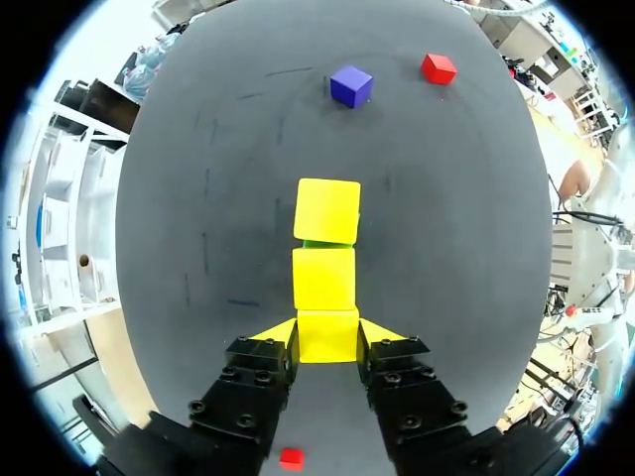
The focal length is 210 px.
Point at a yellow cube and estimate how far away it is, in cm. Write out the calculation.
Pixel: (327, 205)
Endpoints: (295, 207), (359, 213)
Span in the image = √((359 − 295)² + (213 − 207)²) = 64 px
True span ≈ 3.0 cm
Depth = focal length × true span ÷ span in the image = 210 × 3.0 ÷ 64 = 9.8 cm
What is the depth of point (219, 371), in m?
0.195
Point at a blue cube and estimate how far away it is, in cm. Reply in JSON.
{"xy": [351, 84], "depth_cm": 15.3}
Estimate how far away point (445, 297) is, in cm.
18.1
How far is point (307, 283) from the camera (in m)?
0.099
